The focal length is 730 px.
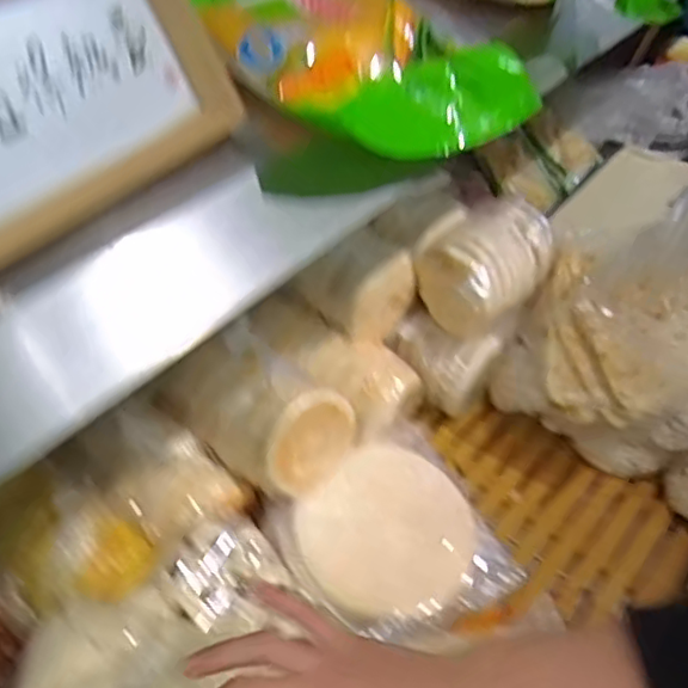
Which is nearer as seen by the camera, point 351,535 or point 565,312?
point 351,535

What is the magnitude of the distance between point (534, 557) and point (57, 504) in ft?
1.972

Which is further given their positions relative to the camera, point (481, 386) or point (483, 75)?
point (481, 386)

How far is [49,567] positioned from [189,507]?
0.509ft

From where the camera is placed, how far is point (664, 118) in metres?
1.462

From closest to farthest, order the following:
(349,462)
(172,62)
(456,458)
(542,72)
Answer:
(172,62)
(542,72)
(349,462)
(456,458)

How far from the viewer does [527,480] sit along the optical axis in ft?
3.407

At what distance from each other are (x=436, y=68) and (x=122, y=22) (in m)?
0.215

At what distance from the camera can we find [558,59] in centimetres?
65.1

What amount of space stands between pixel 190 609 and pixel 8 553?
202 millimetres

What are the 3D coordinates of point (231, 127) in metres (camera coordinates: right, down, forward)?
(-0.070, -0.134, 0.453)

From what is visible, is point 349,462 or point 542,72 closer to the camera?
point 542,72

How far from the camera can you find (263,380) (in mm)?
902

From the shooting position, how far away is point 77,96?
385mm

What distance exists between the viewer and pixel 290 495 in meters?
0.861

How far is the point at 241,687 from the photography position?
15.86 inches

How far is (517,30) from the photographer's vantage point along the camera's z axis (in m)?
0.628

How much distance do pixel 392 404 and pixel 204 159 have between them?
1.899ft

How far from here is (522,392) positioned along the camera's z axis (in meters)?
1.061

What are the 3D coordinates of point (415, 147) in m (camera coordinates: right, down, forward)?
(0.045, -0.124, 0.465)

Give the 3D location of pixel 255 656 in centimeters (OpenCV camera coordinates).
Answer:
(-5.0, 17.6, 41.4)

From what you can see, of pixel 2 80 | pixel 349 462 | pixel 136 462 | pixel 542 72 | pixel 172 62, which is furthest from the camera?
pixel 349 462

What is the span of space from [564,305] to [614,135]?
690 millimetres
